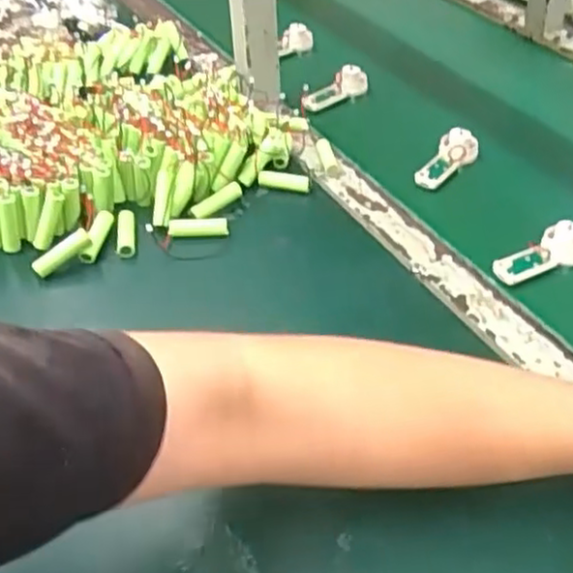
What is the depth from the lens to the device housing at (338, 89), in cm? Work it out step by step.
Edge pixels: (300, 102), (367, 76)
True size across the view: about 8.4 cm
Size in pixels = sqrt((367 - 300)^2 + (102 - 76)^2) = 72 px
Focal length: about 710 px
Distance = focal length * true size / size in pixels = 710 * 8.4 / 72 = 82.8 cm
